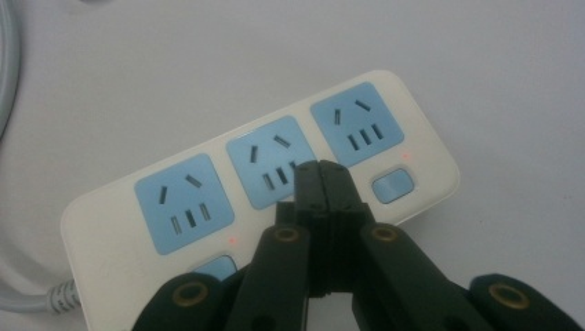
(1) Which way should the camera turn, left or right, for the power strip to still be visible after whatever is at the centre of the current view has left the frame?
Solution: left
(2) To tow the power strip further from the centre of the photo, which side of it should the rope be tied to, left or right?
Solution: left
